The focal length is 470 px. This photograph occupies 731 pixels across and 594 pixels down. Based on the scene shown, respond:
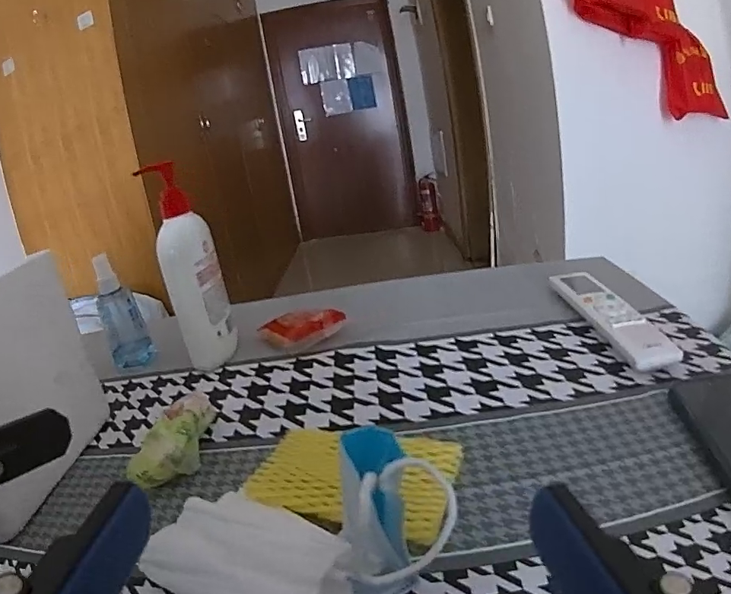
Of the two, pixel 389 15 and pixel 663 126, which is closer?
pixel 663 126

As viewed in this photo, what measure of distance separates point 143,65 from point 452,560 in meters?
1.74

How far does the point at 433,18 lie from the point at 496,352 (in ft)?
9.24

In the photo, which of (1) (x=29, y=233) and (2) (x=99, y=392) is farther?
(1) (x=29, y=233)

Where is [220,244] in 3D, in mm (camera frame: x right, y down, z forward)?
(-648, -246, 2024)

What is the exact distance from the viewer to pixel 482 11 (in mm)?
1591

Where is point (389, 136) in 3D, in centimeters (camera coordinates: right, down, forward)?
(20.3, -133.1, 370.1)

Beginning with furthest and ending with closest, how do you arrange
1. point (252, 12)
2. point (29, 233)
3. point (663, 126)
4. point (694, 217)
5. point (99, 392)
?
point (252, 12)
point (29, 233)
point (694, 217)
point (663, 126)
point (99, 392)

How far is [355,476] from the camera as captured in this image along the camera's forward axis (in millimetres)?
151

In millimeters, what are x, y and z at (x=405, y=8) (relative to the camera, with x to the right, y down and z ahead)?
(330, -2200, 3045)

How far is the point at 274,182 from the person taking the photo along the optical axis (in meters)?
3.28

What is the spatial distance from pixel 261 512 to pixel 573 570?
0.636ft

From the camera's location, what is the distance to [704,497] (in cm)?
19.3

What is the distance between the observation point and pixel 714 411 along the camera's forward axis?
0.24 m

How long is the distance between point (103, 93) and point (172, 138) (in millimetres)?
387

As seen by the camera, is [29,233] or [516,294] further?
[29,233]

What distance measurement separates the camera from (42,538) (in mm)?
226

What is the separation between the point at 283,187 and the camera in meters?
3.58

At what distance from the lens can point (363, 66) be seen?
3.49 metres

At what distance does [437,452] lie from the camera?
253 millimetres

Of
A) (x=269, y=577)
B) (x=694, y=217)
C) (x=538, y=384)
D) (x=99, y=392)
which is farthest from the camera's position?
(x=694, y=217)

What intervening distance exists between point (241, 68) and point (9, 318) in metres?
2.93

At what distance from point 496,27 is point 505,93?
10.54 inches
